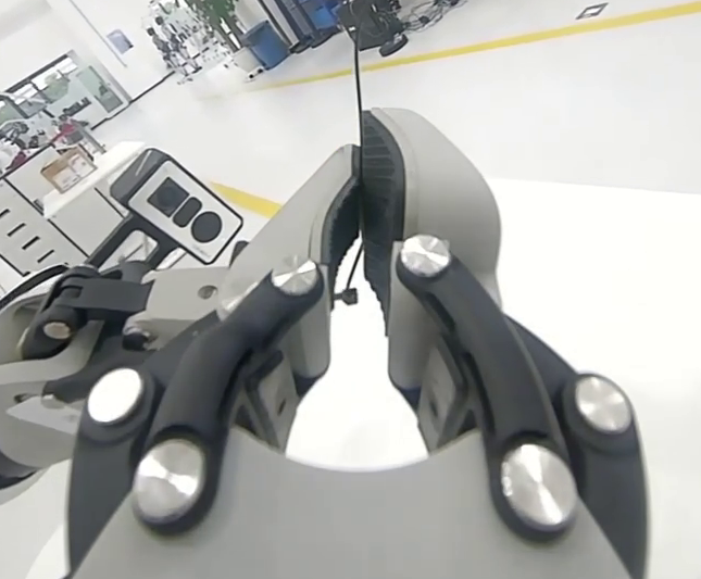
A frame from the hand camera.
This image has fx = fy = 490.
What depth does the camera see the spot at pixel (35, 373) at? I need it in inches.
7.1
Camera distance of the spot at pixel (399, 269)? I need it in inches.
3.5
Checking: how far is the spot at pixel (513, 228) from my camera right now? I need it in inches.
19.1
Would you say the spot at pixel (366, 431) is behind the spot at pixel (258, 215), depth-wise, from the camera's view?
no
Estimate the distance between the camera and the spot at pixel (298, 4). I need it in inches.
166.9
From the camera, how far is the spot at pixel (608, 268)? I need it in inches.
15.6
